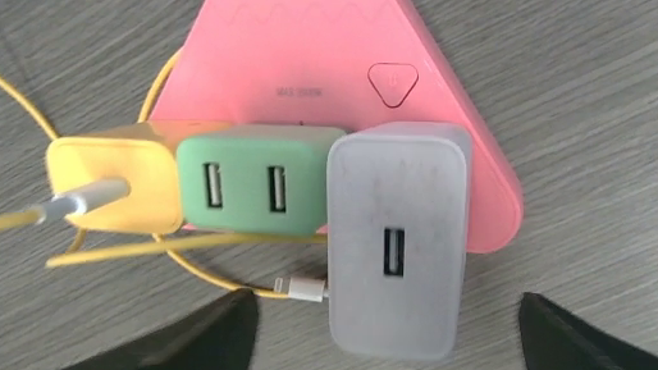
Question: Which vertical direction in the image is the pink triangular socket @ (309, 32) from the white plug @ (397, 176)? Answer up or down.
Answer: Up.

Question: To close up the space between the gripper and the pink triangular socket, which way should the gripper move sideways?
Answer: Left.

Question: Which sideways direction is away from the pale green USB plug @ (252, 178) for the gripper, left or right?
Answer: Right.

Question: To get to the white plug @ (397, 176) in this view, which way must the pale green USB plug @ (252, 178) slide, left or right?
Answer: Right.

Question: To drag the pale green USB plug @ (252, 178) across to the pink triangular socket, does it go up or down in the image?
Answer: Up.

